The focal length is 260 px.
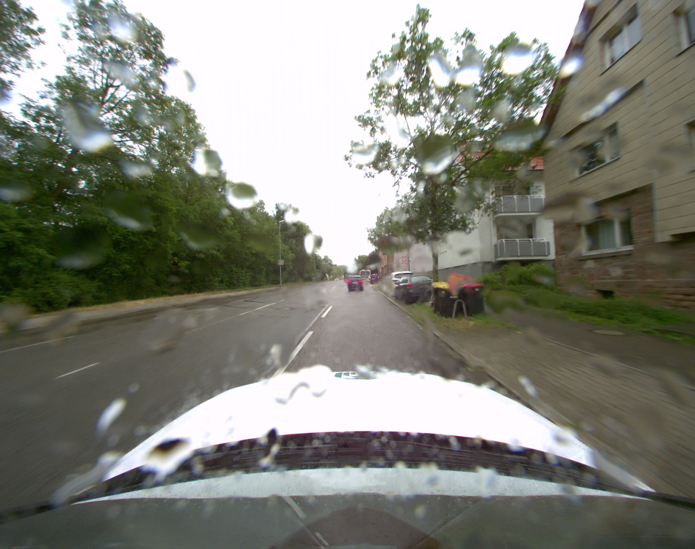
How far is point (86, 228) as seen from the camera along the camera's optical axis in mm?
15029

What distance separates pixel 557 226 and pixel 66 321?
1918cm

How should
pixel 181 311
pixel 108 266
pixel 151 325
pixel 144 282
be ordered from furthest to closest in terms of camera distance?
pixel 144 282 → pixel 108 266 → pixel 181 311 → pixel 151 325

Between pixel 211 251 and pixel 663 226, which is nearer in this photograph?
pixel 663 226

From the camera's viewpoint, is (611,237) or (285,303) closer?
(611,237)

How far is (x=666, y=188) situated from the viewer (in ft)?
21.1

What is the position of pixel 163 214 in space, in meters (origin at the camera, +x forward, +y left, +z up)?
(18.35, 13.32, 4.08)

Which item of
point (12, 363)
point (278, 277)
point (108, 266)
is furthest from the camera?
point (278, 277)

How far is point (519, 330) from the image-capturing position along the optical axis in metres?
6.23

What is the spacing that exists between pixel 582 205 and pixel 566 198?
0.74m

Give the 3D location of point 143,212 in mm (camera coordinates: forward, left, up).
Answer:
(16114, 12963, 3684)

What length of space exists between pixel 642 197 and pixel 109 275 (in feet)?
90.1

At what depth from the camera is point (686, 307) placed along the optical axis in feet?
20.6

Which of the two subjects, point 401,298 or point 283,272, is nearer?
point 401,298

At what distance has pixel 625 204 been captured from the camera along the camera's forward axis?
7.66 metres

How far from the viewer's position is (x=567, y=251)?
32.0 ft

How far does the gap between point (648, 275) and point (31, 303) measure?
23.2m

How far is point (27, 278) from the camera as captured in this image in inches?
457

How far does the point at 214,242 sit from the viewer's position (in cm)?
2618

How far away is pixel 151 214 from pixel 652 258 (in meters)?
23.2

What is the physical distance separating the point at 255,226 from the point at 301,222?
2400 cm

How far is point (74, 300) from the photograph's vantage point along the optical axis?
14.4 m

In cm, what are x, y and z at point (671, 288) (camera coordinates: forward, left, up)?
(659, -807, -38)
